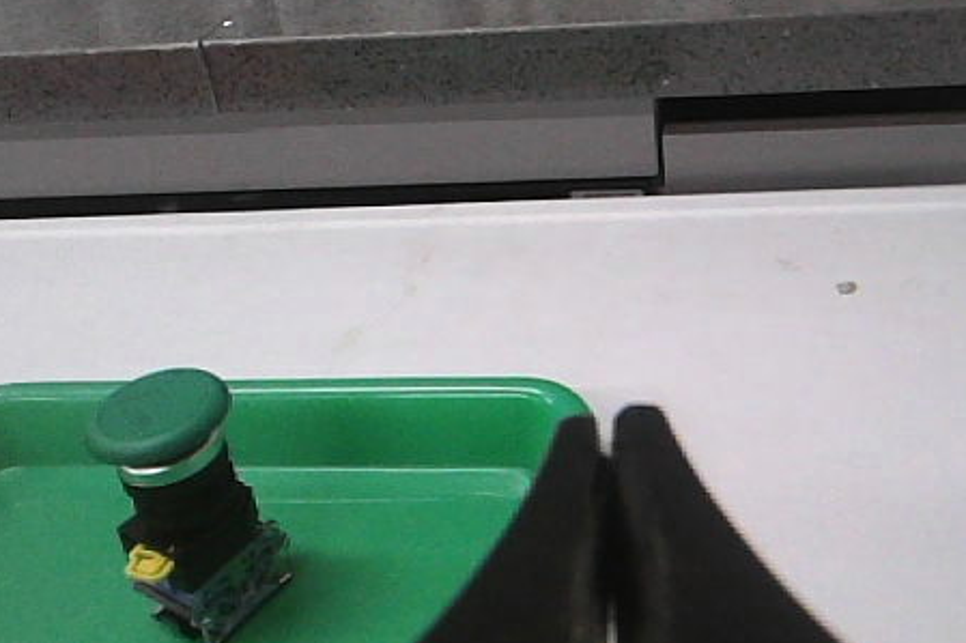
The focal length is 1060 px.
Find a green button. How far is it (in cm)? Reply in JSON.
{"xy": [179, 502], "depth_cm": 29.8}
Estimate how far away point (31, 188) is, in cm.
59.7
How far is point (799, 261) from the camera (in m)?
0.488
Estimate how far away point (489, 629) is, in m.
0.073
